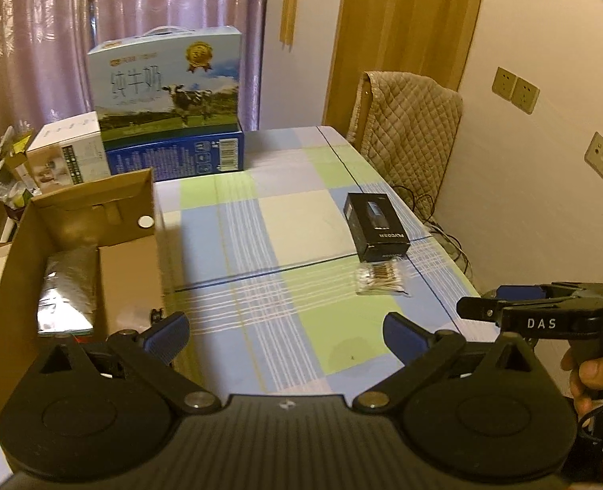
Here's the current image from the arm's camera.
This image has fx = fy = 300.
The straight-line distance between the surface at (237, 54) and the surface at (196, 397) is 53.1 cm.
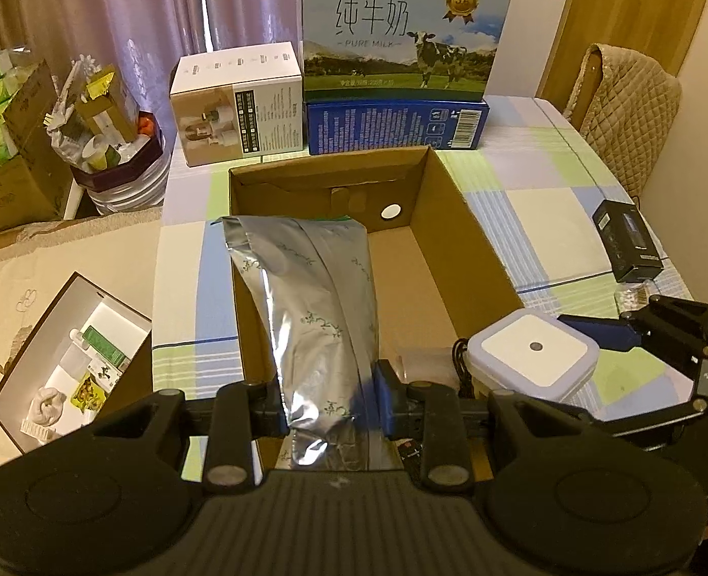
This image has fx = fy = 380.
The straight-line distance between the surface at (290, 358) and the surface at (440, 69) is 49.9 cm.
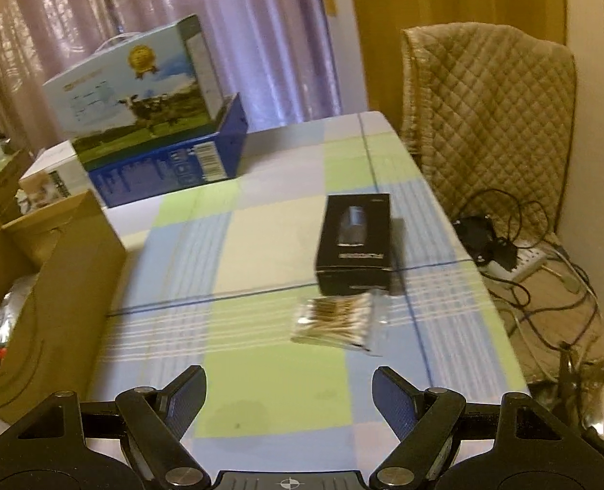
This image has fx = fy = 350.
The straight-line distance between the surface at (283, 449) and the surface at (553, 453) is 27.1 cm.
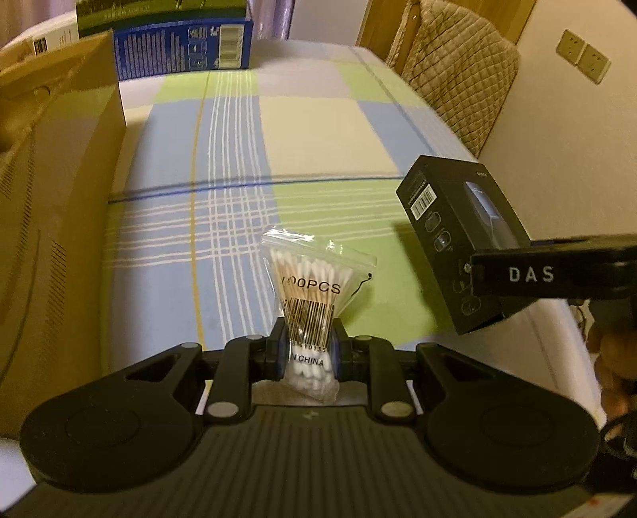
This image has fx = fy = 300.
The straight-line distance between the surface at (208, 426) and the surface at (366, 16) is 76.5 cm.
